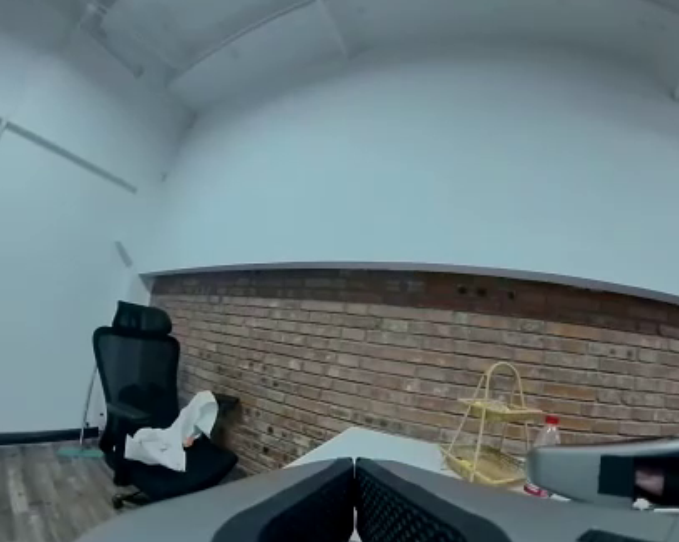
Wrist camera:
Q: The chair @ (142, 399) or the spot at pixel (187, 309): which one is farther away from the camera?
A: The spot at pixel (187, 309)
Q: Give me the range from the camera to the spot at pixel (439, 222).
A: 952 mm
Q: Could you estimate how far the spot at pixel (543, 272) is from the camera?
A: 741 mm
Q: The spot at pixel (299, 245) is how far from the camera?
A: 1177 mm
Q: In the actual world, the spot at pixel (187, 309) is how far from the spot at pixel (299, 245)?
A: 1007 mm
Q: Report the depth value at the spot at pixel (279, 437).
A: 1019 mm
